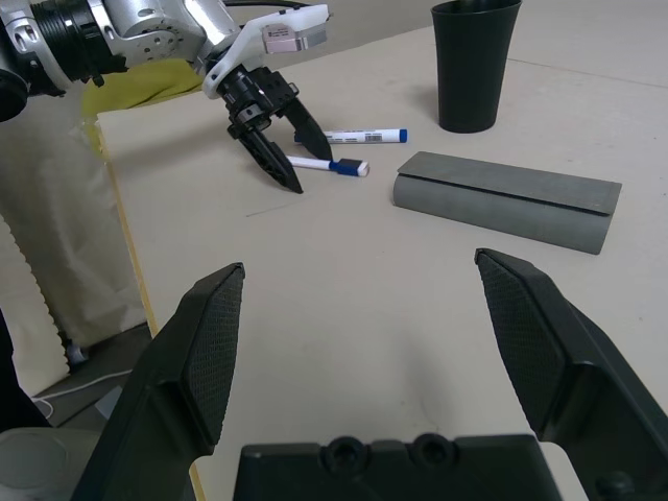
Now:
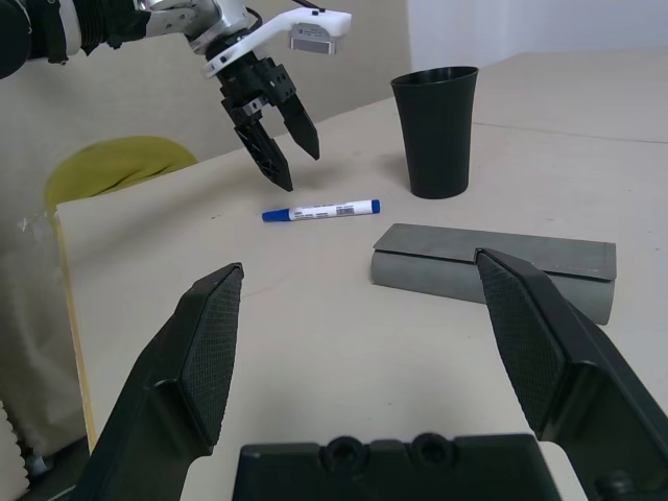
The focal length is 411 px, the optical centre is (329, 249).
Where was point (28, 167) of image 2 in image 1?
hidden
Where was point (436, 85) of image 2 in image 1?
[476, 15]
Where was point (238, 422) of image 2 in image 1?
[270, 305]
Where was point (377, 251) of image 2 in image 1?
[400, 174]
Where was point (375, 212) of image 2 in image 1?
[402, 141]
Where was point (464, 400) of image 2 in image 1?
[462, 302]
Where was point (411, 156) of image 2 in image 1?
[443, 89]
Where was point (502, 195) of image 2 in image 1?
[527, 134]
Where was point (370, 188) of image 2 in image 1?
[399, 117]
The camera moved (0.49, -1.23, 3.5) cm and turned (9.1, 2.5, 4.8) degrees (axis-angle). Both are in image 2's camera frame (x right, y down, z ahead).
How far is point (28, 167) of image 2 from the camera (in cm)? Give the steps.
Match in image 1: hidden, so can't triangulate
Depth by eye ≈ 90.2 cm
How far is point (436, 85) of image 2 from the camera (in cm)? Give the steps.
Match in image 1: (476, 15)
Lens distortion: small
Corrected for the turn = (476, 15) rotated by (-9.1, -2.5, -4.8) degrees = (430, 88)
Parallax in x = 430 − 436 = -6 px, too small to triangulate
Depth by eye ≈ 36.9 cm
